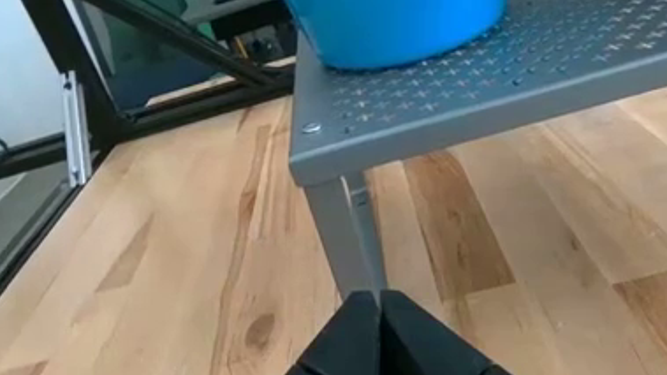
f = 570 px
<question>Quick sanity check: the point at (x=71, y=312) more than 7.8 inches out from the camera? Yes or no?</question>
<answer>yes</answer>
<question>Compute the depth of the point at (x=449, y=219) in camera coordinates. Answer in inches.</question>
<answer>15.7 inches</answer>
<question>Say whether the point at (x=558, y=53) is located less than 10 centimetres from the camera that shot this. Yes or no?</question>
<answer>no</answer>
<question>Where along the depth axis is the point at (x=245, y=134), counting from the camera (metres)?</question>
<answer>0.666 metres</answer>
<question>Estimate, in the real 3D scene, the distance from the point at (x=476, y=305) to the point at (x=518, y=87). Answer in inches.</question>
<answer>5.7 inches</answer>
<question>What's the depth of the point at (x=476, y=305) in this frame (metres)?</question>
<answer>0.316 metres</answer>
